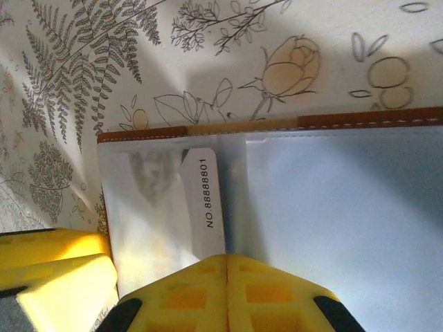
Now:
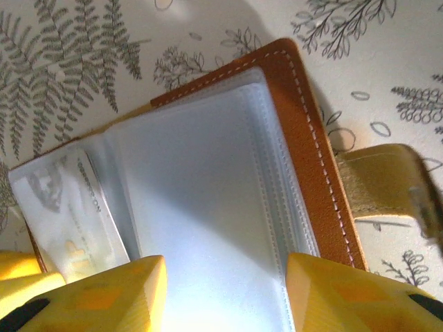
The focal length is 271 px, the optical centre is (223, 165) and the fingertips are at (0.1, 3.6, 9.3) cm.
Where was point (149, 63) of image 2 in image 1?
[168, 25]
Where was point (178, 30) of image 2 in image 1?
out of view
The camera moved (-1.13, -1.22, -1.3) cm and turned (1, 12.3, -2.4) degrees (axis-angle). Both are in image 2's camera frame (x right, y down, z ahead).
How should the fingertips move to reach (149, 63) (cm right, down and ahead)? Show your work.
Same point in image 1: (168, 25)
Lens distortion: small
Corrected for the turn = (168, 25) rotated by (-1, -12.3, 2.4) degrees = (111, 18)
Shift in y = 18 - 63 = -45 px
Pixels from centre = 18 - 165 = -147 px
Depth = (focal length * move down - pixels from centre * move ahead) / shift = (271 * (-1.22) - (-147) * (-1.3)) / (-45) = (-330.62 - 191.1) / (-45) = -521.72 / (-45) = 11.6 cm
Right of the camera = (x - centre x) * depth / focal length = (149 - 223) * 11.6 / 271 = -3.2 cm
Down from the camera = (y - centre y) * depth / focal length = (63 - 165) * 11.6 / 271 = -4.4 cm
Offset = (right, down, depth) - fingertips = (-3.2, -4.4, 11.6) - (0.1, 3.6, 9.3) = (-3.3, -8.0, 2.3) cm
Is that point where the fingertips would close? no
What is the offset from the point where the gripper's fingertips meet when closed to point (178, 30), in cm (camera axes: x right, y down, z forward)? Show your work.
Same point in image 1: out of view, so can't triangulate
Estimated depth ~ 10.7 cm
Right of the camera = (x - centre x) * depth / focal length = (178 - 223) * 10.7 / 271 = -1.8 cm
Down from the camera = (y - centre y) * depth / focal length = (30 - 165) * 10.7 / 271 = -5.3 cm
Offset = (right, down, depth) - fingertips = (-1.8, -5.3, 10.7) - (0.1, 3.6, 9.3) = (-1.9, -8.9, 1.4) cm
Is that point where the fingertips would close? no
